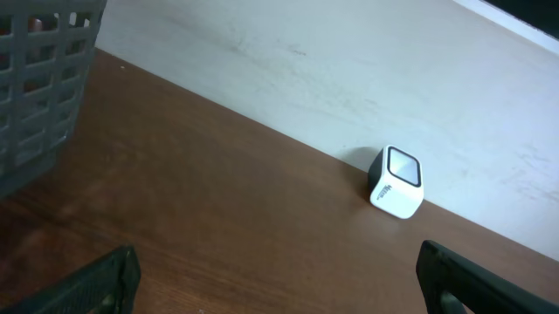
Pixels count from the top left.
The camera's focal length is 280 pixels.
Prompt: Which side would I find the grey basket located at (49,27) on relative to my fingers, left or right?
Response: left

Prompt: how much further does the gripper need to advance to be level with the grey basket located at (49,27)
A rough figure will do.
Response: about 0.15 m

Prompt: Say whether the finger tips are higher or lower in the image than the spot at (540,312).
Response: higher

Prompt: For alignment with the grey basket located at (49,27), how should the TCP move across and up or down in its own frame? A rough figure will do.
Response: 0.17 m to the left, 0.07 m up

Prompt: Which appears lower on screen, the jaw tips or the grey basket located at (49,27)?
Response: the jaw tips

